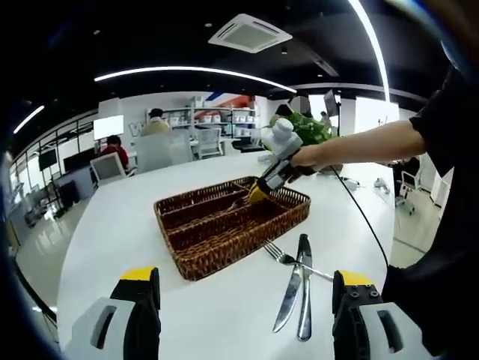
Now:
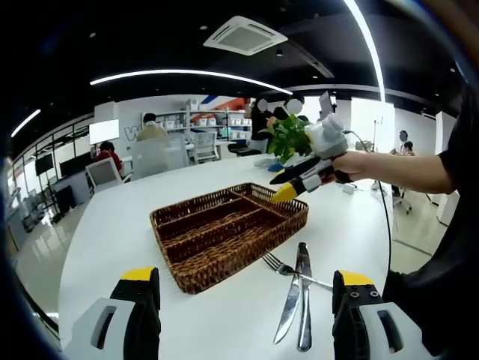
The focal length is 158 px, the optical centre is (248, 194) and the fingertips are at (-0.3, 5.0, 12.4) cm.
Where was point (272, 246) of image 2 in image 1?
[274, 236]
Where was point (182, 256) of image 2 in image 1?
[185, 244]
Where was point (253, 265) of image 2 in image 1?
[254, 254]
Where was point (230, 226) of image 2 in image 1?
[233, 216]
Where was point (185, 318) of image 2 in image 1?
[185, 304]
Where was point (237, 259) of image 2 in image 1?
[239, 247]
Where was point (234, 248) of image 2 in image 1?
[236, 236]
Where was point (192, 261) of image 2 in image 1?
[194, 249]
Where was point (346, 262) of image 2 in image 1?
[347, 256]
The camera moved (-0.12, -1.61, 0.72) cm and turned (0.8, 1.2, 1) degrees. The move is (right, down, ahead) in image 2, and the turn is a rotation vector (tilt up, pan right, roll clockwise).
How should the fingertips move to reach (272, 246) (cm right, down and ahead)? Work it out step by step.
Same point in image 1: (274, 236)
Lens distortion: small
Corrected for the turn = (274, 236) rotated by (-0.8, -1.2, -1) degrees = (271, 238)
Disparity in y = 238 − 246 = -8 px, too small to triangulate
Depth ≈ 31.3 cm
Right of the camera ≈ 5.1 cm
Down from the camera ≈ 10.8 cm
Offset = (right, down, depth) − fingertips = (5.1, 10.8, 31.3) − (-0.3, 5.0, 12.4) = (5.4, 5.8, 18.9) cm
Between the fingers? no
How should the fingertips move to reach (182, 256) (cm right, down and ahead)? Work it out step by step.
Same point in image 1: (185, 244)
Lens distortion: too large to triangulate
Depth ≈ 27.3 cm
Right of the camera ≈ -12.7 cm
Down from the camera ≈ 12.2 cm
Offset = (right, down, depth) − fingertips = (-12.7, 12.2, 27.3) − (-0.3, 5.0, 12.4) = (-12.4, 7.2, 14.9) cm
Between the fingers? no
